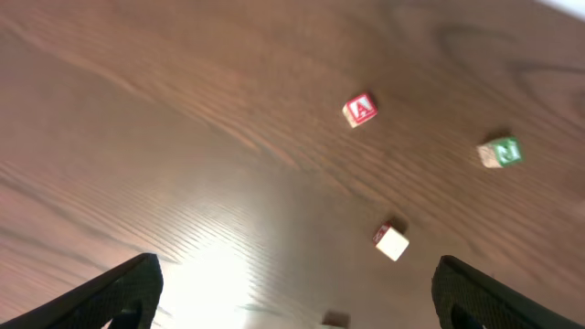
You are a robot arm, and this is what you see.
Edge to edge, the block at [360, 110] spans 3.7 centimetres.
